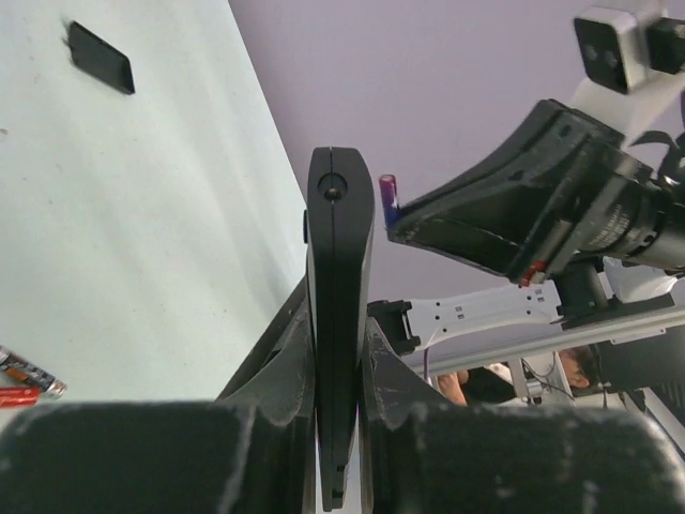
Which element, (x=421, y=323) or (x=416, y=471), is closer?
(x=416, y=471)

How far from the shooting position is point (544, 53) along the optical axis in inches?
27.54

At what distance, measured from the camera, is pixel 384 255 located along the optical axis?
871mm

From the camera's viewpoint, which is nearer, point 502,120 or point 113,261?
point 113,261

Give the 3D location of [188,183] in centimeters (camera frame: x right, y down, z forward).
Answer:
(-16.3, -7.9, 43.0)

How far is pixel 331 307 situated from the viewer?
0.080 metres

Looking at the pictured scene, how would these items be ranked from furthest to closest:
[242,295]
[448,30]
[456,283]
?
[456,283] → [448,30] → [242,295]

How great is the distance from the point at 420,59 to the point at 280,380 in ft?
2.495

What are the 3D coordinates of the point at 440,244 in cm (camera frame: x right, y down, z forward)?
(5.9, -1.0, 26.4)

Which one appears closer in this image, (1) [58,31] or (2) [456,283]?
(1) [58,31]

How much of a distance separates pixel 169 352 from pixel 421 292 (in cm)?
63.0

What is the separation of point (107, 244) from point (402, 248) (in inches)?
24.64

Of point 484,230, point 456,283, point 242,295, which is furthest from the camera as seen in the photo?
point 456,283

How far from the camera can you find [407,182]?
0.810m

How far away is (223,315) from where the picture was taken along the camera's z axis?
424 millimetres

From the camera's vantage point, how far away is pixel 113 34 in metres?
0.378

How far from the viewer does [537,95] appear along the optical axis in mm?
724

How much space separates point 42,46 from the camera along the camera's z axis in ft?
0.980

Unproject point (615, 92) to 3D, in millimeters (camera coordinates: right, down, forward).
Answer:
(150, -93, 230)

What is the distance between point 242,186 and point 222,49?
224mm

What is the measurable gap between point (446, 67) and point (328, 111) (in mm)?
226

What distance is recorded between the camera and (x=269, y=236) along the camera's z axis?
586mm

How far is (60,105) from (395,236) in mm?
259
